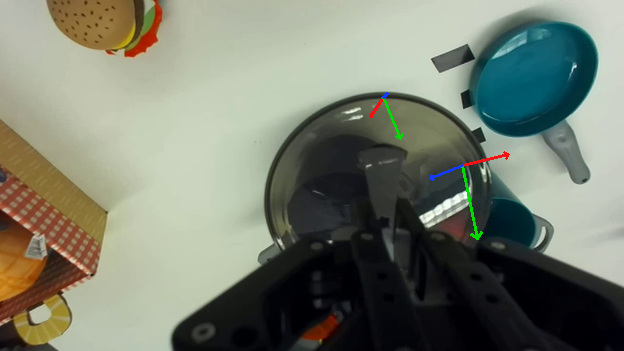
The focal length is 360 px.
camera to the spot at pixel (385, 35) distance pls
13.6 in
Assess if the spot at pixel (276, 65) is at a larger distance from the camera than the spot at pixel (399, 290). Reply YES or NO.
YES
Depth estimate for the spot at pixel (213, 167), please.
16.5 in
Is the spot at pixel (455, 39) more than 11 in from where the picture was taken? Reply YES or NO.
YES
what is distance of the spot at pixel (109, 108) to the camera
14.9 in
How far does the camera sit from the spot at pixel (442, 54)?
14.1 in
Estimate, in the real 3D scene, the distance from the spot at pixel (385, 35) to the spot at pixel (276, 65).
4.4 in
